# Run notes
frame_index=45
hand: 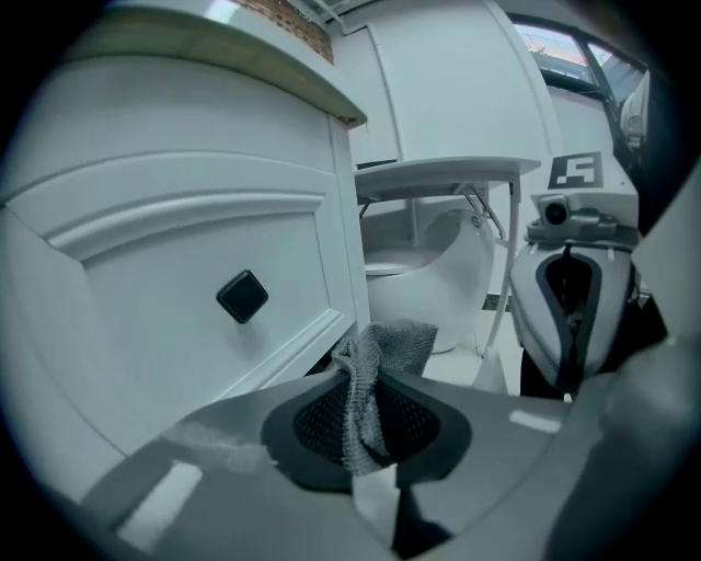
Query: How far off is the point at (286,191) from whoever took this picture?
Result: Somewhere near 133 millimeters.
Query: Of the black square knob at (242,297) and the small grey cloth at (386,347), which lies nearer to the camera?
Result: The nearer one is the black square knob.
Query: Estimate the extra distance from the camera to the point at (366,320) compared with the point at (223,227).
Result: by 204 millimeters
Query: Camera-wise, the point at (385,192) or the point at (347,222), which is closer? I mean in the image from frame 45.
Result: It's the point at (347,222).
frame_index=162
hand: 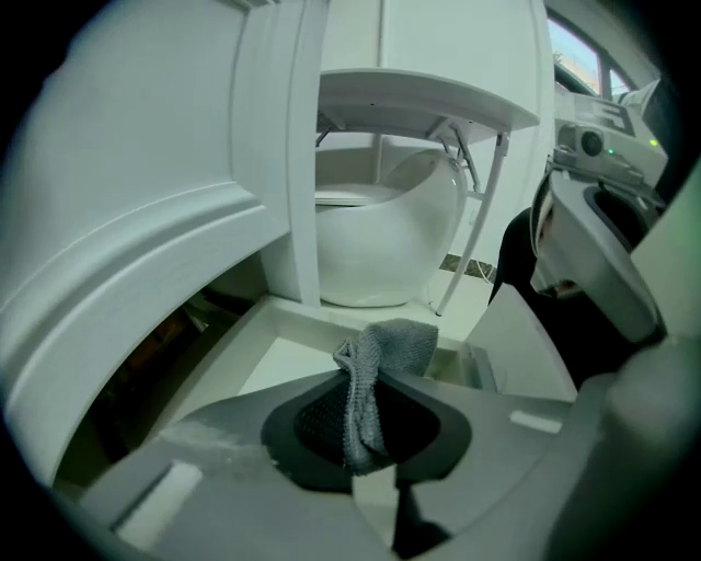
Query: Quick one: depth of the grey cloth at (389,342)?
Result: It's about 120 millimeters away.
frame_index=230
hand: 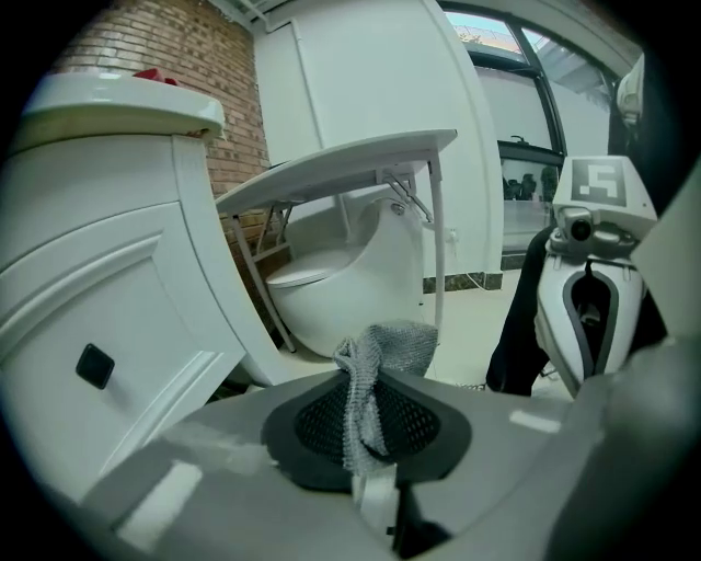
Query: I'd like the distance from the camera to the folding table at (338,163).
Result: Somewhere near 387 millimeters.
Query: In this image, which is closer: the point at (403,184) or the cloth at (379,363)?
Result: Pretty sure it's the cloth at (379,363).
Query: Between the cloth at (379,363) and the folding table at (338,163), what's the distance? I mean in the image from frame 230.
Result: Around 475 millimeters, point to point.
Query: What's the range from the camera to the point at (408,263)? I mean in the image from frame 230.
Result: That's 534 millimeters.
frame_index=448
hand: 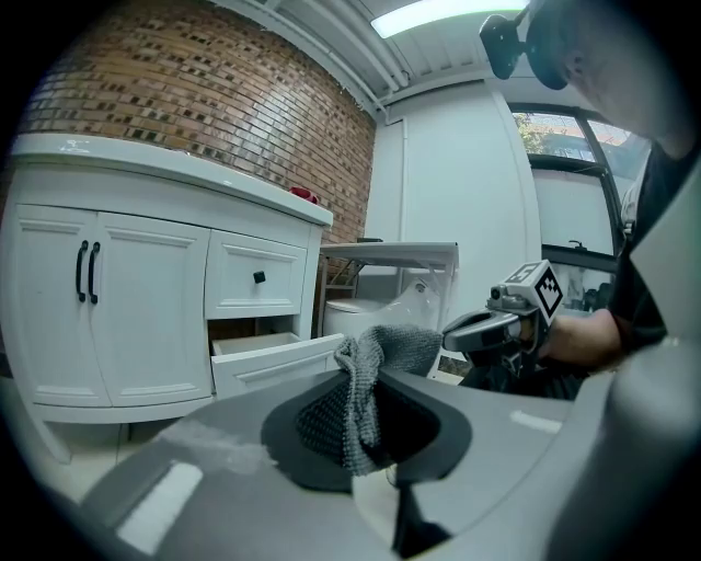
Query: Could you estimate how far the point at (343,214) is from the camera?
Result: Approximately 1325 millimeters.
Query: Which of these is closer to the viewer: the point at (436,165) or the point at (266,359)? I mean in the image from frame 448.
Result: The point at (266,359) is closer to the camera.
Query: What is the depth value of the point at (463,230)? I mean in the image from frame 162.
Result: Looks like 853 millimeters.
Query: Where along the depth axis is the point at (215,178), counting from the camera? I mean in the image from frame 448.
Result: The point at (215,178) sits about 272 millimeters away.
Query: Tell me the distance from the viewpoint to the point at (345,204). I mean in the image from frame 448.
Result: Maybe 1329 millimeters.
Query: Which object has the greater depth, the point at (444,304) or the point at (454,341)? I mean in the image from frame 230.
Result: The more distant is the point at (444,304).
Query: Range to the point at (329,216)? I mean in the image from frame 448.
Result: Its depth is about 557 millimeters.
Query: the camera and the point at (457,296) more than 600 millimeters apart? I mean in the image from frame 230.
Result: yep
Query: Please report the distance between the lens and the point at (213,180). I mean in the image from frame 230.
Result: 545 millimeters from the camera.
